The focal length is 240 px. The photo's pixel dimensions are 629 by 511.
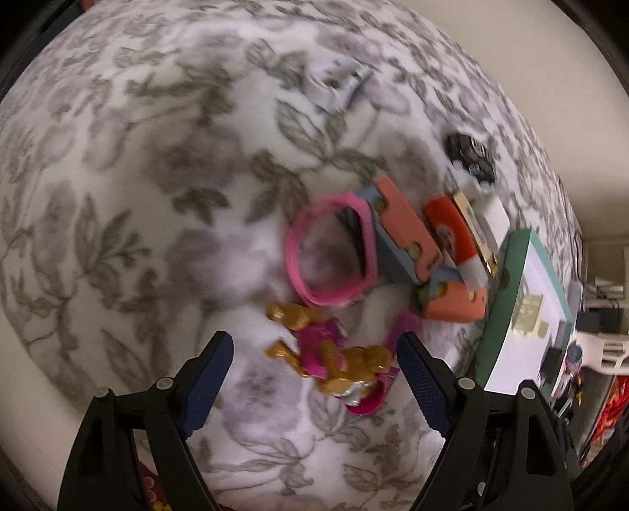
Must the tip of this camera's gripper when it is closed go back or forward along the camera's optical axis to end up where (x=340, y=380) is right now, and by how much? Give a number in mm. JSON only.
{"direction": "back", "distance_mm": 29}

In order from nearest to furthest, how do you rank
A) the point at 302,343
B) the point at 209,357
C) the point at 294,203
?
the point at 209,357 < the point at 302,343 < the point at 294,203

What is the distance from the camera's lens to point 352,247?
0.502 ft

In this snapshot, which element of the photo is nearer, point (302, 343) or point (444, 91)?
point (302, 343)

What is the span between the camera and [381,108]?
0.542 ft

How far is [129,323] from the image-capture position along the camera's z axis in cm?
11.5

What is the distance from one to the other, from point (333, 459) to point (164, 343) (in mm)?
150

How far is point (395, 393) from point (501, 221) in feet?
0.574

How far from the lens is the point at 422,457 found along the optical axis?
0.168 meters

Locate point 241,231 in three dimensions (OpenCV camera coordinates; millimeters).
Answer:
(-42, -23, 135)

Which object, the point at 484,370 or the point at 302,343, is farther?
the point at 484,370

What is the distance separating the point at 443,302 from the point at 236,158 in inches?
6.55

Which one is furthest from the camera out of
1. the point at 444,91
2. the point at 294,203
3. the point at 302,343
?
the point at 444,91

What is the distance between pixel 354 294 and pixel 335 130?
0.116 meters

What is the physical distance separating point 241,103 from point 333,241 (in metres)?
0.120

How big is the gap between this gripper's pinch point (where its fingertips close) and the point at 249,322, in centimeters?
3.8

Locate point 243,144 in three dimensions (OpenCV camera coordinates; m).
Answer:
(-0.045, -0.081, 0.137)

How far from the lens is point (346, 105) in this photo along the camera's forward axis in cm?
15.7

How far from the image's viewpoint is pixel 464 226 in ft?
0.480

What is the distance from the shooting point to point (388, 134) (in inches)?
6.51

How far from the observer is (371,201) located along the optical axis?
13.9 centimetres

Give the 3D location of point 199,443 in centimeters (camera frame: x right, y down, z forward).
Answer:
(-7.9, 12.0, 12.1)

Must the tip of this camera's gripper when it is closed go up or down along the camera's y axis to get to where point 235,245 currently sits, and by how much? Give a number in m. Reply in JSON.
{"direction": "up", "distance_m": 0.049}

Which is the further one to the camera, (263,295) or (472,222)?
(472,222)

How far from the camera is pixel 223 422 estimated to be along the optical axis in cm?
12.7

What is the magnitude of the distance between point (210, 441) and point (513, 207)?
37.9 centimetres

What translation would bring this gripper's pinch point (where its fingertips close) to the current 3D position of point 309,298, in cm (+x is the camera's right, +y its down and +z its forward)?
(-0.2, -1.9, 0.4)
